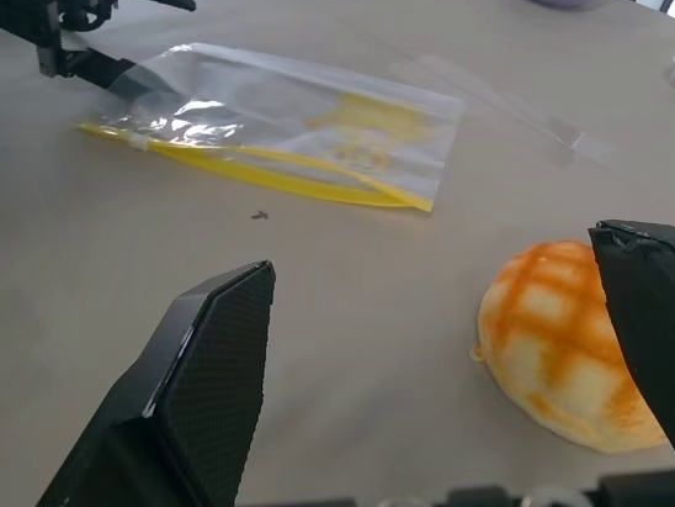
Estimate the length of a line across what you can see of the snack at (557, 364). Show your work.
Physical size ≈ 8.4 cm
Opposite edges: (515, 255), (590, 448)
Size in the image = √((590 - 515)² + (448 - 255)²) = 207 px
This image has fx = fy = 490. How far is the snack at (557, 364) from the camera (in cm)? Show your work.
Depth = focal length · physical size / size in the image = 490 · 8.4 / 207 = 19.9 cm
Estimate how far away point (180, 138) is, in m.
0.296
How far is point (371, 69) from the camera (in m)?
0.392
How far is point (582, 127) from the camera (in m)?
0.370
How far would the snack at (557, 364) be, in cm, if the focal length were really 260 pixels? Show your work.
Depth = focal length · physical size / size in the image = 260 · 8.4 / 207 = 10.6 cm
